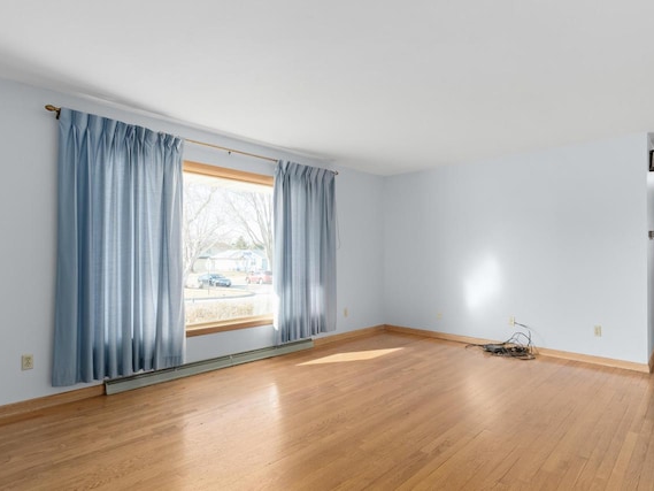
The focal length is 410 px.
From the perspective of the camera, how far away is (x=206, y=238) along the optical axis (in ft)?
14.3

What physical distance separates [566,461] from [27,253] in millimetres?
3840

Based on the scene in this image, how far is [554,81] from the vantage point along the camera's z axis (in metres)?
2.98

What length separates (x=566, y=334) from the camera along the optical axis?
4.72 metres

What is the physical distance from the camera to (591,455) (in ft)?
7.97

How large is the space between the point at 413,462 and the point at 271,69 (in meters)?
2.62

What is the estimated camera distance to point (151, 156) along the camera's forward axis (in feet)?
12.1

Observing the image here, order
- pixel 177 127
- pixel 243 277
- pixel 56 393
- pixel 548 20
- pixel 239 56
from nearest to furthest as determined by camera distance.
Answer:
pixel 548 20, pixel 239 56, pixel 56 393, pixel 177 127, pixel 243 277

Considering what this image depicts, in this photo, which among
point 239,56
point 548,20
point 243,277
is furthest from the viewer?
point 243,277

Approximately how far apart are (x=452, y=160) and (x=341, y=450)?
415 cm

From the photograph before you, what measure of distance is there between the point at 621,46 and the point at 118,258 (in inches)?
152

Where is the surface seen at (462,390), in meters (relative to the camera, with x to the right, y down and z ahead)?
(1.18, 1.26, 3.59)

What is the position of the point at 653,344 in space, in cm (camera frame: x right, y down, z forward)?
(363, 110, 464)

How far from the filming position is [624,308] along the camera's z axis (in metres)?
4.36

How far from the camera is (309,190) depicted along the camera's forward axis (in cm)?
522

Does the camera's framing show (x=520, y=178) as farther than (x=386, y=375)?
Yes

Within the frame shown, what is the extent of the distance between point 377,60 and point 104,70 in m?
1.87

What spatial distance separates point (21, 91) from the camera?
3027 mm

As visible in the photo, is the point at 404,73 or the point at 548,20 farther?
the point at 404,73

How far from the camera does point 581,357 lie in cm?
459

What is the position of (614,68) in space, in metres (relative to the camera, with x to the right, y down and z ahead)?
(1.92, -1.18, 2.78)

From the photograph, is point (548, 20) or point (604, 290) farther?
point (604, 290)

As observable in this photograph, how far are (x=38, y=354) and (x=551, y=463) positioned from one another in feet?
11.6
